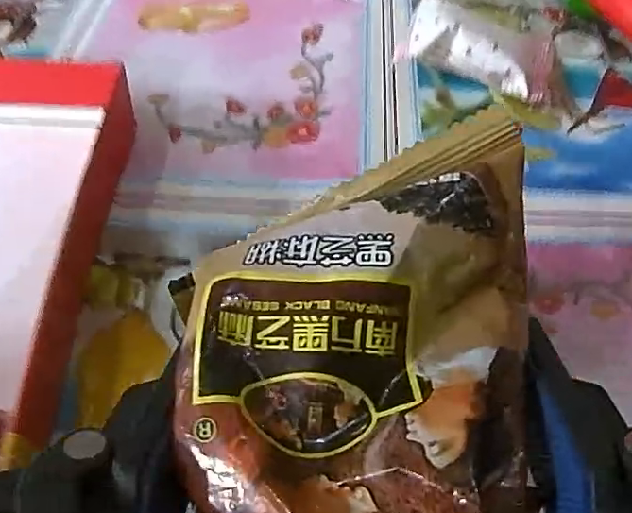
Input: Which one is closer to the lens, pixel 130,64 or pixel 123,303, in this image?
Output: pixel 123,303
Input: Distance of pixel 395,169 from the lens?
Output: 4.4 in
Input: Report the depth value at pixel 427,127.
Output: 8.3 in
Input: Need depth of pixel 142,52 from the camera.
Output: 9.3 in
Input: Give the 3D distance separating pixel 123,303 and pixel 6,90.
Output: 3.9 in
